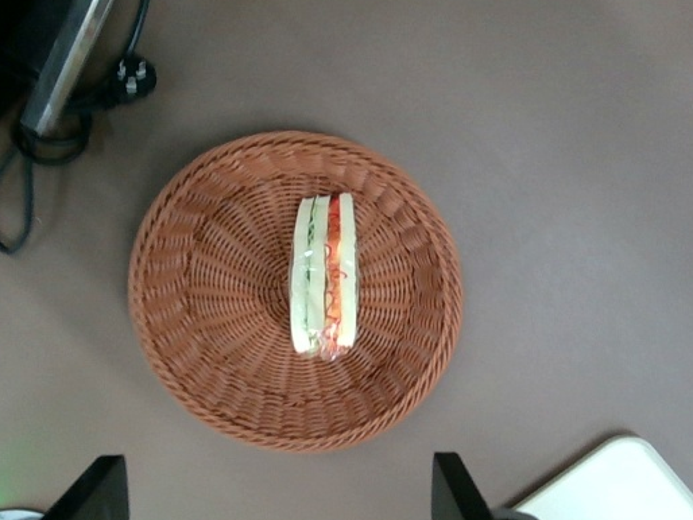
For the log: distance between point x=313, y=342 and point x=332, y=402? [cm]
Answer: Roughly 14.9 centimetres
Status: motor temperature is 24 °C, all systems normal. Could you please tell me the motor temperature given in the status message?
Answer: 24 °C
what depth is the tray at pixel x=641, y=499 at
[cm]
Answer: Roughly 54.9 centimetres
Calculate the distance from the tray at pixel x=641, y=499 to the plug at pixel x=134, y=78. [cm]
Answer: Roughly 65.7 centimetres
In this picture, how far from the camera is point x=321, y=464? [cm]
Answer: Roughly 55.0 centimetres
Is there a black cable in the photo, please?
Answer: Yes, there is.
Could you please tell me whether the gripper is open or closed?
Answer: The gripper is open.
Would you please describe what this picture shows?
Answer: A round woven basket holding a wrapped item sits on a plain grey surface, with a black cable at the upper left, a white object at the lower right and dark gripper fingers at the bottom edge.
